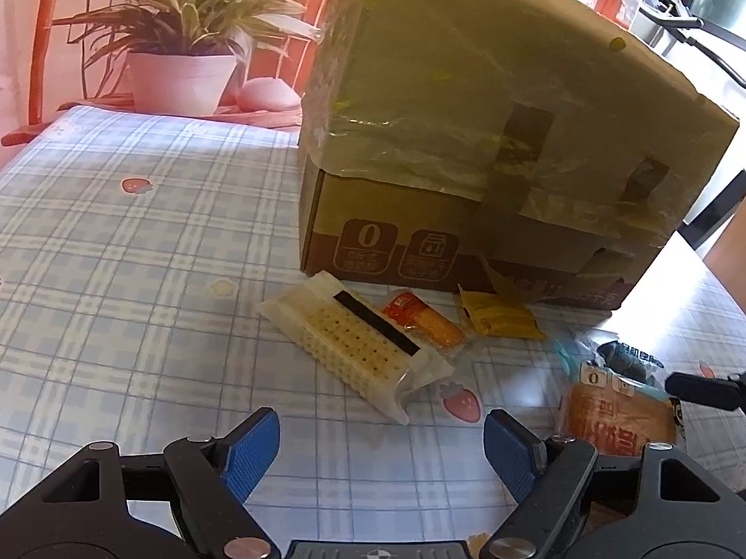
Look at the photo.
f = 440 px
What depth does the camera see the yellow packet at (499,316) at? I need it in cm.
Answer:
Approximately 31.8 centimetres.
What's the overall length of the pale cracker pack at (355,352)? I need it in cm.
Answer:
Approximately 9.7 centimetres.
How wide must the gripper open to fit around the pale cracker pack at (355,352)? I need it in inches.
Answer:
Approximately 1.8 inches.
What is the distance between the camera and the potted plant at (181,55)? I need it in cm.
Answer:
Approximately 44.3 centimetres.
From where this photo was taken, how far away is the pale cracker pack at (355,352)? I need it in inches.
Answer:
Approximately 9.7 inches.
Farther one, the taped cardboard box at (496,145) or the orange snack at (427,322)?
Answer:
The orange snack.
